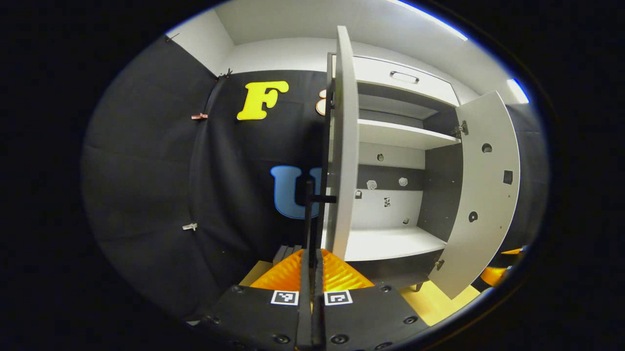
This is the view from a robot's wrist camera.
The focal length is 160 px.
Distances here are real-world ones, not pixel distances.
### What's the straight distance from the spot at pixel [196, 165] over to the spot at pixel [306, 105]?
70.6 cm.

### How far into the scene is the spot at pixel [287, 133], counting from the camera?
76.6 cm.

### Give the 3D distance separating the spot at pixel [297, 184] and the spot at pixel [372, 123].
50.5 cm.

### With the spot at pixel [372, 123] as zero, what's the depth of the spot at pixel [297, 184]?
38.5 cm.

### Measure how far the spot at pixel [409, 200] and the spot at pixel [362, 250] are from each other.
39.4 cm.

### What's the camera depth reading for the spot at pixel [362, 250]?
47.3 cm.

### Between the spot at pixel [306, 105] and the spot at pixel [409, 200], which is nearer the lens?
The spot at pixel [409, 200].

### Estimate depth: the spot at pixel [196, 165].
65.7 cm.

